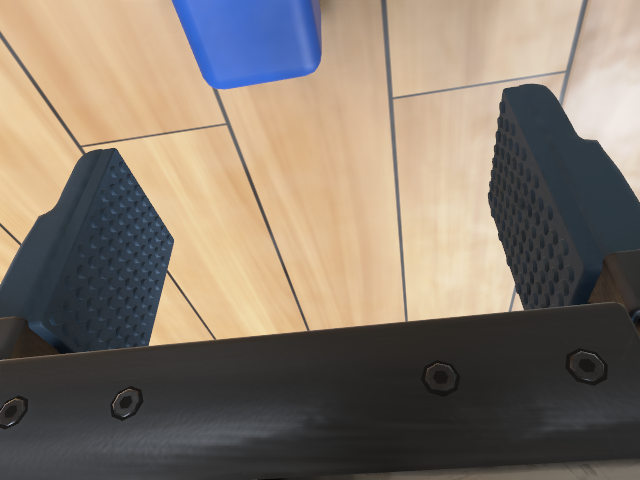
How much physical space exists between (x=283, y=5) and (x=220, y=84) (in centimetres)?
4.1

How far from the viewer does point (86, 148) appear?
0.279 meters

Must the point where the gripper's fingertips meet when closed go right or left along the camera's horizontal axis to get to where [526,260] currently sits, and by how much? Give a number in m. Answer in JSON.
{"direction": "right", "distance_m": 0.047}

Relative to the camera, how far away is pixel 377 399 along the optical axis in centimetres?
6.1

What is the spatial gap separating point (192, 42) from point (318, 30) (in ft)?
0.159

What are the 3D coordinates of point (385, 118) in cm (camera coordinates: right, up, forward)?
(3.6, 6.7, 26.4)

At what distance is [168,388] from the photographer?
0.067 metres

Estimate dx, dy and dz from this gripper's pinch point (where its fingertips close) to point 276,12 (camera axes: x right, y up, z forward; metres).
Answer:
(-0.014, 0.063, 0.040)

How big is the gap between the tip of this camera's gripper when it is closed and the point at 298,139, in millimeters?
151

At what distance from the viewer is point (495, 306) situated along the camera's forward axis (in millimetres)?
414

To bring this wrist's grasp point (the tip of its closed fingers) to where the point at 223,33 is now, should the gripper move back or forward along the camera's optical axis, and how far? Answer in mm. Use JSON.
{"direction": "forward", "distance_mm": 46}

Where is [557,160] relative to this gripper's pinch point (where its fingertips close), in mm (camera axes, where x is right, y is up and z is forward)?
(47, -2, -39)

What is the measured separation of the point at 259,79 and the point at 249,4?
0.098 feet

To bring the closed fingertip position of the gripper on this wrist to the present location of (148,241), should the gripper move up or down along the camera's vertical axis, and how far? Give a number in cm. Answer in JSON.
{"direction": "down", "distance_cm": 1.8}

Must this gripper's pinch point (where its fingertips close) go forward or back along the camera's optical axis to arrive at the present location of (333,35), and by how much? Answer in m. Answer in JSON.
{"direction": "forward", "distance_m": 0.098}

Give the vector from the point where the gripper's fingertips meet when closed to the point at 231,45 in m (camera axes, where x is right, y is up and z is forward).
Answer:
(-0.031, 0.055, 0.049)

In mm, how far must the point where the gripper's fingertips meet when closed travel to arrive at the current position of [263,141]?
154

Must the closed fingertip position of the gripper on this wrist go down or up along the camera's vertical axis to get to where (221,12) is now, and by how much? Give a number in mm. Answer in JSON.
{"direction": "up", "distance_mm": 63}

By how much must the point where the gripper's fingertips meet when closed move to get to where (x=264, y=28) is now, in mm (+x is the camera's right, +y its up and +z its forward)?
(-18, 60, 44)

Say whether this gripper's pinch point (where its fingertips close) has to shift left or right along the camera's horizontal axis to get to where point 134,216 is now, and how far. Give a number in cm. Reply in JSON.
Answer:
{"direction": "left", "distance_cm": 4.7}
